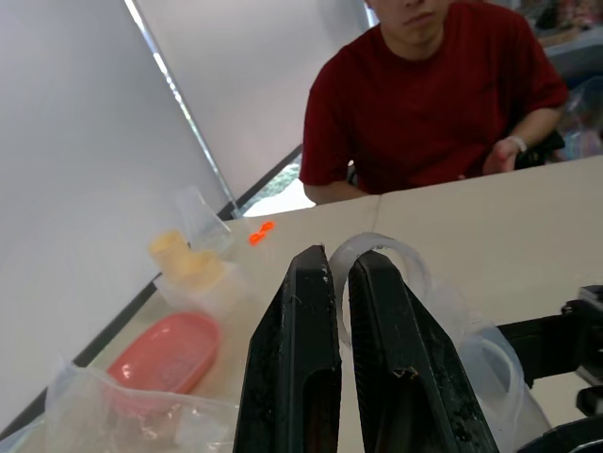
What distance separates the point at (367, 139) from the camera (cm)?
Close to 87.2 cm.
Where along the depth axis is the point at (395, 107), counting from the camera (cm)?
83.2 cm, roughly.
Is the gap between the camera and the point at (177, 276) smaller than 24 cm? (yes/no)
no
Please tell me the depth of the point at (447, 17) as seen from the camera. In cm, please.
Maybe 78.2 cm.
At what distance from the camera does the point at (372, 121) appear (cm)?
About 85.0 cm.
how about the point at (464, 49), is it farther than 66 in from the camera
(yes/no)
no
